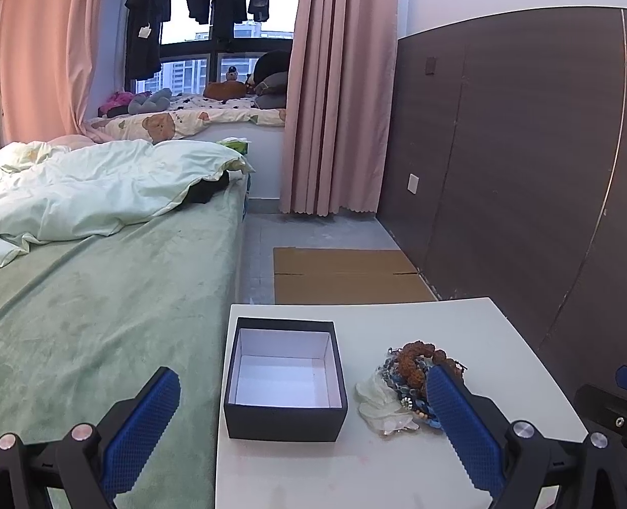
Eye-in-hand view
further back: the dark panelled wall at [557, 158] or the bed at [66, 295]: the dark panelled wall
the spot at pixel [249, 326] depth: 329 mm
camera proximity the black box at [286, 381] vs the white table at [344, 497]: the white table
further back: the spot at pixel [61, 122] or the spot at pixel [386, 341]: the spot at pixel [61, 122]
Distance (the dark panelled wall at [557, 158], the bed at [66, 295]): 1163 mm
